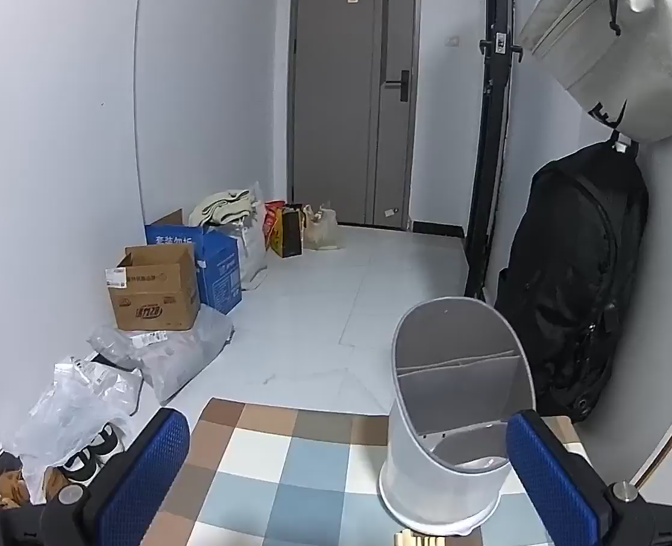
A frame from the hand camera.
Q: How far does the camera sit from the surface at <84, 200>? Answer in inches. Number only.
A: 36.4
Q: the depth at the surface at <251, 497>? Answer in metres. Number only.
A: 0.291
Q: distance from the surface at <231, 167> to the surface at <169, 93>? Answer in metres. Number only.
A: 0.683
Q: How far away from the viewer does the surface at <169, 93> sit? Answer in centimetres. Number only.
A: 125.5
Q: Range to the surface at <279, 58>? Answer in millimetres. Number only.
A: 2208
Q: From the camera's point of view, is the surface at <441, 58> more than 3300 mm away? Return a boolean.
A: False
